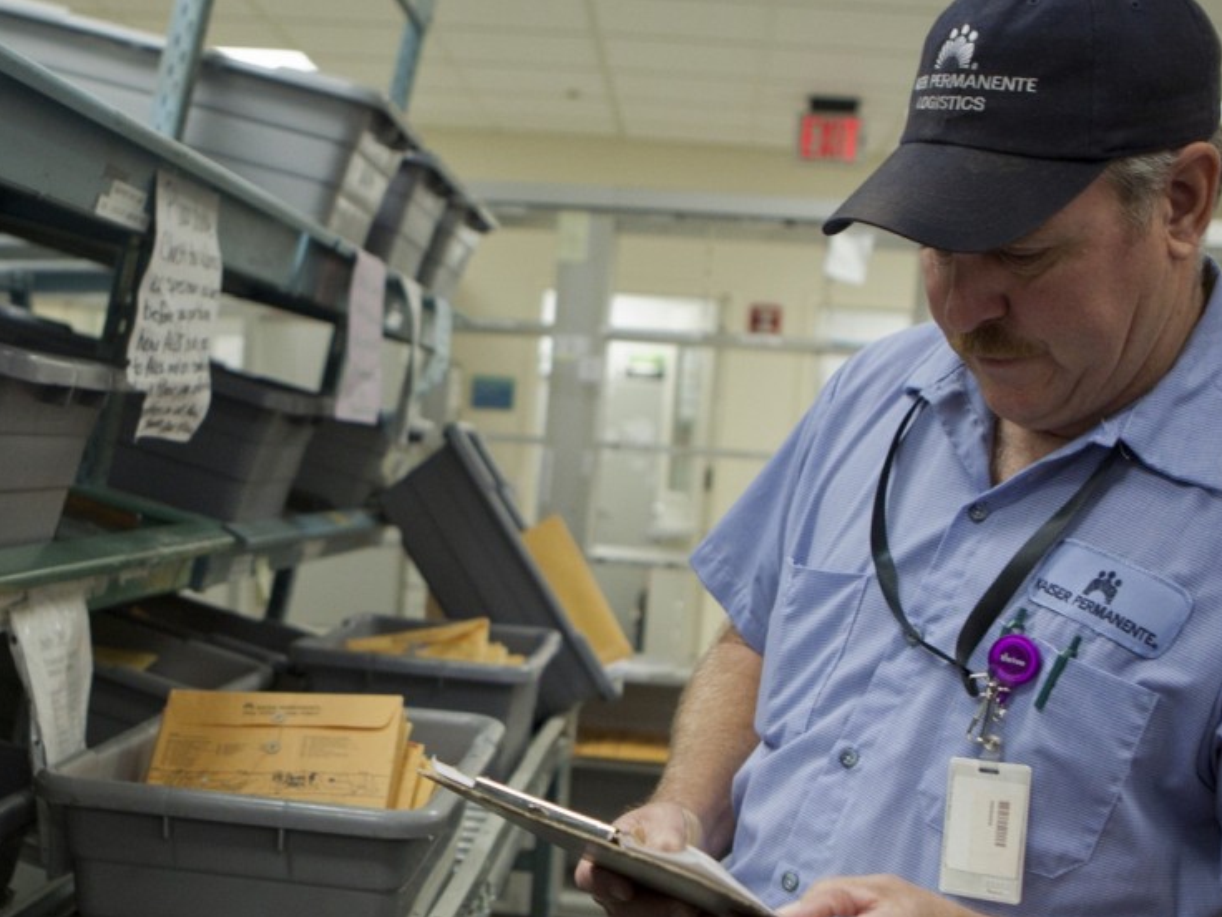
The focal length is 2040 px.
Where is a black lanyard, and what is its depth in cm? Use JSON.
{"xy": [1002, 578], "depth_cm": 144.7}
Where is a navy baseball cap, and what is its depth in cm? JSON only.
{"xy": [1041, 100], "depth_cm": 136.9}
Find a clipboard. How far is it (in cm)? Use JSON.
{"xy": [610, 848], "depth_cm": 127.2}
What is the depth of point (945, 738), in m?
1.453
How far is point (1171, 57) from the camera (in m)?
1.372
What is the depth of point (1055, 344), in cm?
142.1
